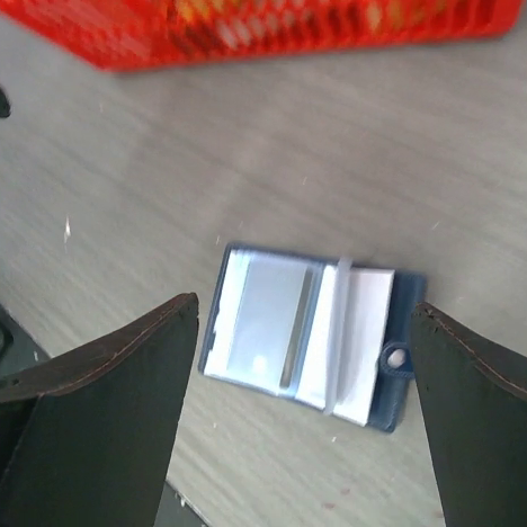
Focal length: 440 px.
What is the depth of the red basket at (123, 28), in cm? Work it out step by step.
True size ≈ 37.4 cm
Edges: (28, 28), (510, 28)
Size in the image = 510 - 28 = 482 px
Depth = focal length * true size / size in the image = 440 * 37.4 / 482 = 34.1 cm
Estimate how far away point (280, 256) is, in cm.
33.0
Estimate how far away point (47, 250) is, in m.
0.418
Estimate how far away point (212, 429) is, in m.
0.327
